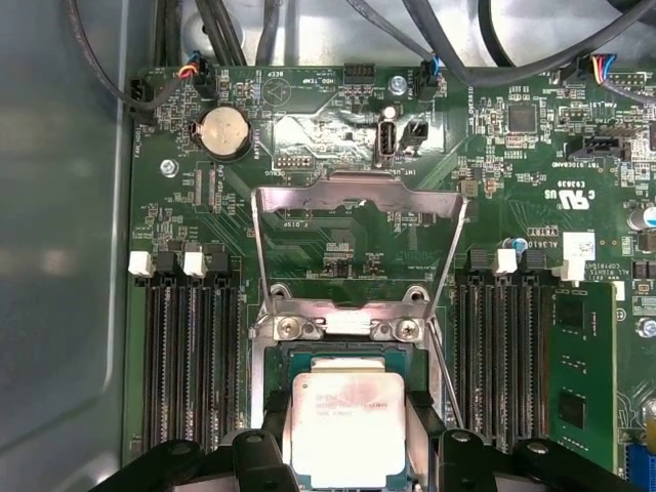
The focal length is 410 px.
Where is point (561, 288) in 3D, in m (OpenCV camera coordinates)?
(0.087, 0.014, 0.149)

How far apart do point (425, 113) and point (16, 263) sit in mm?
152

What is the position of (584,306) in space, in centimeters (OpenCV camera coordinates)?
(8.9, 1.9, 13.9)

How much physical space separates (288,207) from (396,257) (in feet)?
0.159

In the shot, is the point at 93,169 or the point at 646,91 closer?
the point at 93,169

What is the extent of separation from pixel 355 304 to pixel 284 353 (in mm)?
34

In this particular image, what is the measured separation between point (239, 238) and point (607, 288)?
133 mm

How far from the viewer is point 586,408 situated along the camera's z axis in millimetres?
137

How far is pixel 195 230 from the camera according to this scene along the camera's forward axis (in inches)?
6.58

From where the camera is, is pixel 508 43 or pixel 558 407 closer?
pixel 558 407

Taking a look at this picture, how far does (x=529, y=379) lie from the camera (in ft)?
0.519

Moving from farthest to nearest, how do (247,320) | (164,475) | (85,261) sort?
(247,320) > (85,261) > (164,475)

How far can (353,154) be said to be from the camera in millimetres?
168

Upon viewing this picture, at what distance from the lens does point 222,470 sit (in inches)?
3.97

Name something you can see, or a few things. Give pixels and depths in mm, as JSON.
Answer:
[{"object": "cpu cover", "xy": [360, 192], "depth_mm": 164}]

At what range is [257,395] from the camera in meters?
0.161

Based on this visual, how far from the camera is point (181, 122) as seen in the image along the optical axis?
0.170 m

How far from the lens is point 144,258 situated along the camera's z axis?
149 millimetres
